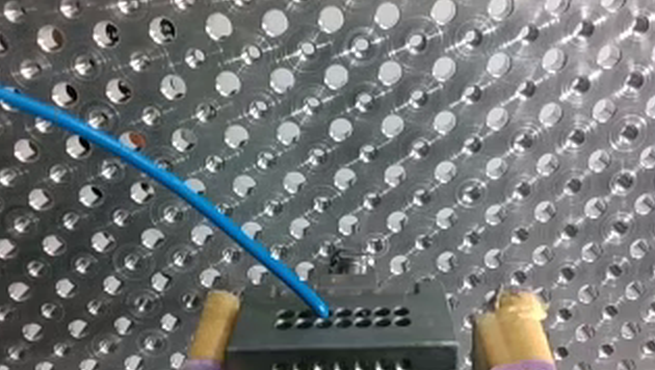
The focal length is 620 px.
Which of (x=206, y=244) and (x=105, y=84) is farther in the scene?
(x=206, y=244)

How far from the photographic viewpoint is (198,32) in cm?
23.0

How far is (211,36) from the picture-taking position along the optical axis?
230mm

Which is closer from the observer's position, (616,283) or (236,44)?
(236,44)

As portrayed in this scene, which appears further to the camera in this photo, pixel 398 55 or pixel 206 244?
pixel 206 244

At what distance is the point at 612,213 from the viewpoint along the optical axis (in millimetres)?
248

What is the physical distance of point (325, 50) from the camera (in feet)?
0.755

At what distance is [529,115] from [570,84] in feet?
0.060

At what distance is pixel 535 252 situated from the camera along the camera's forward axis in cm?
25.8

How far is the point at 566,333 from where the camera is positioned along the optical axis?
0.267 m

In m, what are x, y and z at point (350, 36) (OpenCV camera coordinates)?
(0.008, -0.053, 0.228)

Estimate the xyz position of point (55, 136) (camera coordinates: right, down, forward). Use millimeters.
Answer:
(-102, -18, 244)

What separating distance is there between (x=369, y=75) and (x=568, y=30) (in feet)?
0.240

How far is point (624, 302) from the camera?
0.858 feet

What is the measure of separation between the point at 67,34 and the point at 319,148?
97mm

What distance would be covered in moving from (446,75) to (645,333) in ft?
0.484

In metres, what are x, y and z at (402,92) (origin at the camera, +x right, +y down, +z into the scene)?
(0.028, -0.034, 0.234)

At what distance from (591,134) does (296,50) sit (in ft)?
0.381

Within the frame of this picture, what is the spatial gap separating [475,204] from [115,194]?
142mm

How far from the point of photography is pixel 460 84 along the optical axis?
0.232 meters

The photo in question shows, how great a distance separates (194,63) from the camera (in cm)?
23.4
